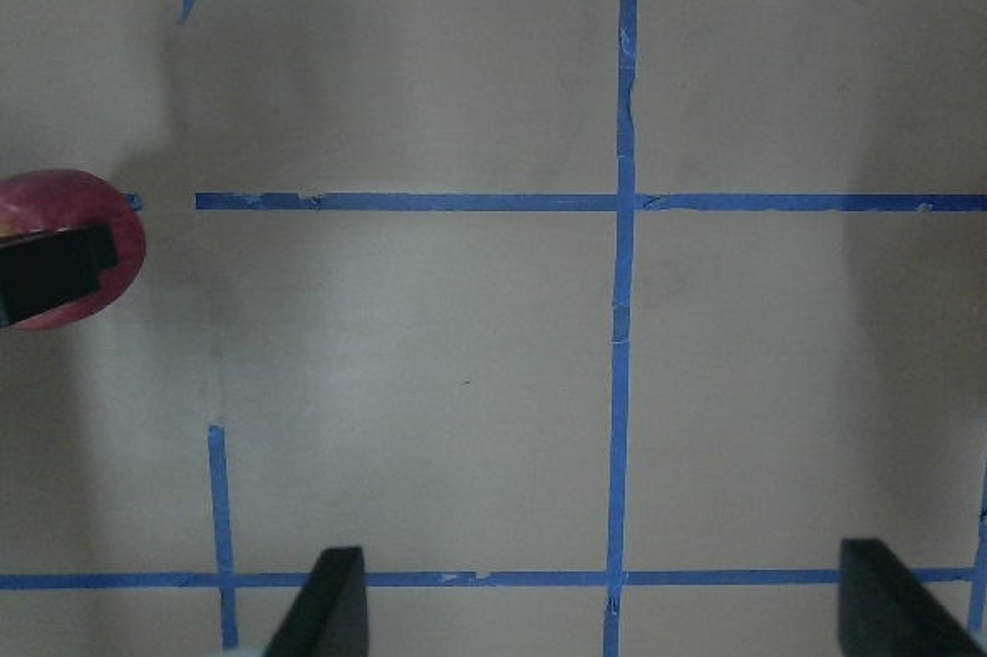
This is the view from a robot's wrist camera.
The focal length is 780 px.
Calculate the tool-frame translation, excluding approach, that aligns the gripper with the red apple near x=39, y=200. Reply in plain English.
In gripper coordinates, pointing the fingers straight at the red apple near x=39, y=200 calls for a shift of 236 millimetres left and 72 millimetres up.
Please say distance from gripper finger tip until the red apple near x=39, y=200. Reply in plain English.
The gap between the jaw tips and the red apple near x=39, y=200 is about 314 millimetres.
